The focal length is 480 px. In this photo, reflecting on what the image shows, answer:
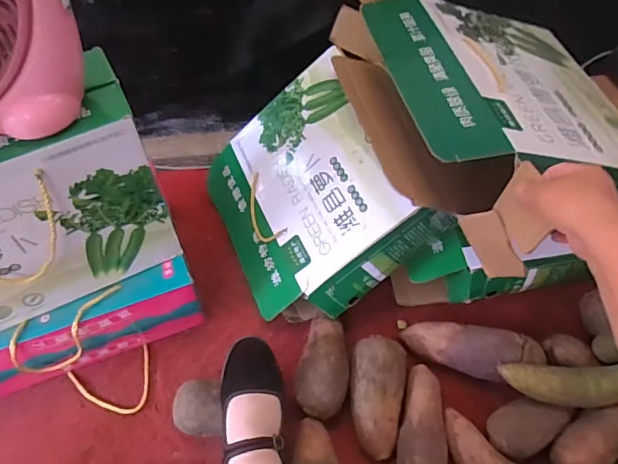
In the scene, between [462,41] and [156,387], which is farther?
[156,387]

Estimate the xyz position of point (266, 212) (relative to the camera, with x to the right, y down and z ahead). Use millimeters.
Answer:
(-73, -32, 825)

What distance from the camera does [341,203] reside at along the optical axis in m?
0.748

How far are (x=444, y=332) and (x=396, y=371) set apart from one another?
10.7 cm

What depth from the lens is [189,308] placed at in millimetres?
737

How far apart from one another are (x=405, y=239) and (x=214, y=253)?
15.00 inches

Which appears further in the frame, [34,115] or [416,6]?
[416,6]

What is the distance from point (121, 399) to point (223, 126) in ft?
1.886

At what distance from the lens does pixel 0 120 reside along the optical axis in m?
0.474

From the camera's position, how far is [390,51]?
65.4 cm

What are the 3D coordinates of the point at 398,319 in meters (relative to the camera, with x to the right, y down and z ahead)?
(0.153, 0.151, 0.834)

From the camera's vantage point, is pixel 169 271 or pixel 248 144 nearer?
pixel 169 271

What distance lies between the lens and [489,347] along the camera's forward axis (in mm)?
716

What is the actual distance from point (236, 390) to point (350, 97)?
45.3cm

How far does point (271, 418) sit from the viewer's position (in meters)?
0.628

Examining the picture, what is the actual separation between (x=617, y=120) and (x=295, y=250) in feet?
1.620

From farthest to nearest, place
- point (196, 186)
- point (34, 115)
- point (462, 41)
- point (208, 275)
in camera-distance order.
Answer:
point (196, 186) > point (208, 275) > point (462, 41) > point (34, 115)

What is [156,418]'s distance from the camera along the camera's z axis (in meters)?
0.730

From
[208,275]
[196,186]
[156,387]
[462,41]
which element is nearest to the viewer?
[462,41]

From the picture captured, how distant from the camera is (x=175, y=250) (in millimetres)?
711

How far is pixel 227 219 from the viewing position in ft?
2.937

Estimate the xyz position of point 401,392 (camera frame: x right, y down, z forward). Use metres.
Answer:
(0.137, 0.239, 0.718)

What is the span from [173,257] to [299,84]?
383 millimetres
